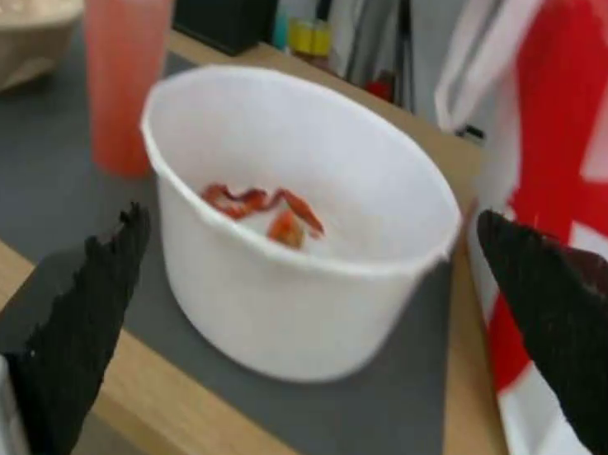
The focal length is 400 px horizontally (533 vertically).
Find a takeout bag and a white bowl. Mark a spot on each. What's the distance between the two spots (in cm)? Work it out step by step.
Takeout bag: pixel (575, 49), depth ≈ 22.0 cm
White bowl: pixel (297, 315), depth ≈ 23.4 cm
Gap in the image plane ≈ 19.0 cm
Depth gap = 23.4 − 22.0 = 1.4 cm
Distance = √(gap in the image plane² + depth gap²) = √(19.0² + 1.4²) = 19.1 cm
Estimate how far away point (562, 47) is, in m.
0.23
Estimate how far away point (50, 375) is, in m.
0.08
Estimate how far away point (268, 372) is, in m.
0.27
